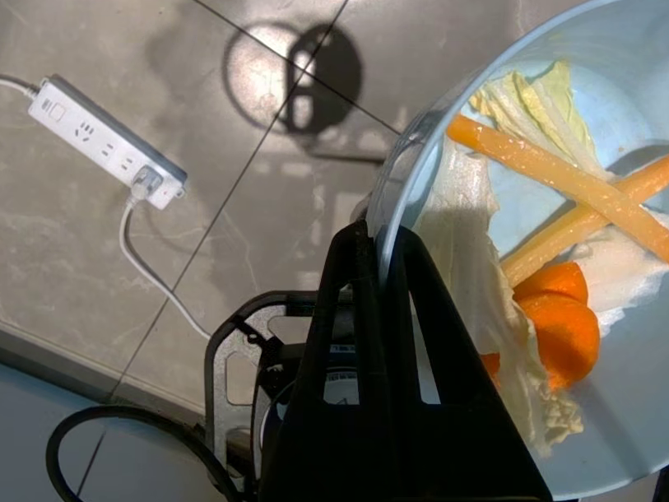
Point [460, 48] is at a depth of 71 cm.
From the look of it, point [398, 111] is 74 cm from the camera.
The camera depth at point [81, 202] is 78 cm.
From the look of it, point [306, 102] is 73 cm from the camera.
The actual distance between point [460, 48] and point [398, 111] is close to 11 cm.
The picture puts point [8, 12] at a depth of 66 cm.
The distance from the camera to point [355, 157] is 77 cm.
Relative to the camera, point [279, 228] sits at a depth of 81 cm.
